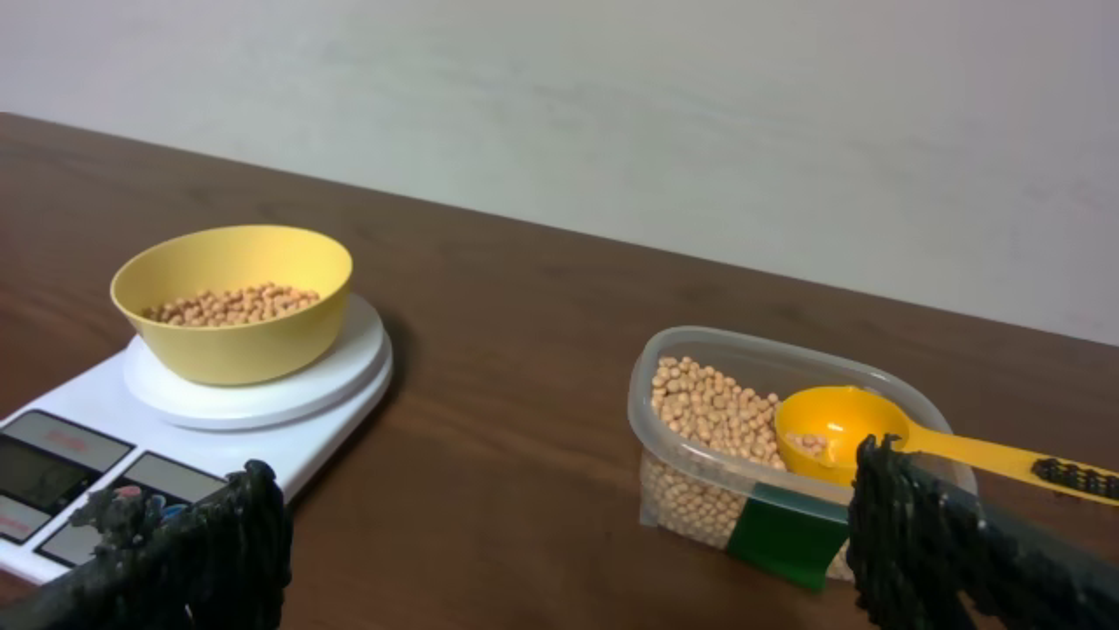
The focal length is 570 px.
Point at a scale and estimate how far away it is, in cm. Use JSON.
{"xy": [133, 429], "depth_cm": 28.1}
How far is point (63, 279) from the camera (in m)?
0.430
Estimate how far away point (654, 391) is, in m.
0.286
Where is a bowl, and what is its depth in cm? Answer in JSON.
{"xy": [228, 259], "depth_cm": 34.7}
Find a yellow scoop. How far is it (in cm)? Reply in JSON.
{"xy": [841, 413], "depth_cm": 31.6}
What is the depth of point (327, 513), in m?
0.281
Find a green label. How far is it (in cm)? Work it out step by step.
Pixel: (791, 527)
Endpoints: (742, 512), (836, 551)
Size in pixels = sqrt((836 - 742)^2 + (551 - 512)^2) = 102 px
Actual size: about 4.7 cm
Depth = focal length * actual size / size in pixels = 570 * 4.7 / 102 = 26.3 cm
